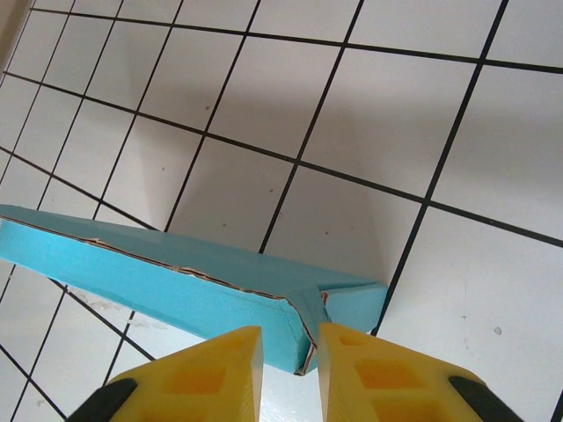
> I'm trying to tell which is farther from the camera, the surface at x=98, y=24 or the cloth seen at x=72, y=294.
Not in frame
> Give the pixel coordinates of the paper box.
x=176, y=272
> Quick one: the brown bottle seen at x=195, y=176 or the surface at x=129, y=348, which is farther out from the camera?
Not in frame
